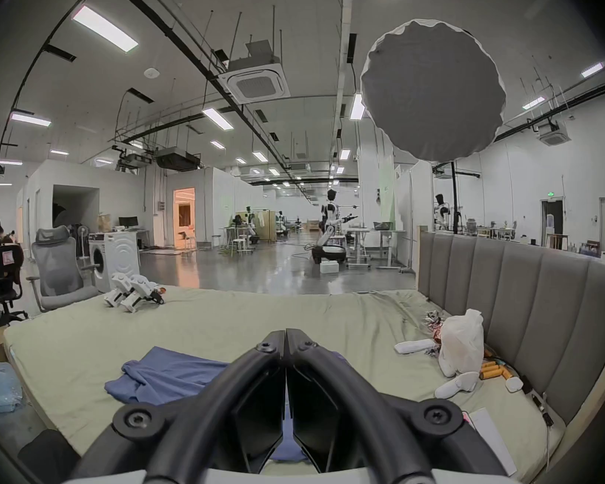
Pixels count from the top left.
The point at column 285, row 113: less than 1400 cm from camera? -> yes
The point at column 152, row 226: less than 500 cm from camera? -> no
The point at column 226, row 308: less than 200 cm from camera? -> yes
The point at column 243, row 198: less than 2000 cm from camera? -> yes
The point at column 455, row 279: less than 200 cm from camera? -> yes
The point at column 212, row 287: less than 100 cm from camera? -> no
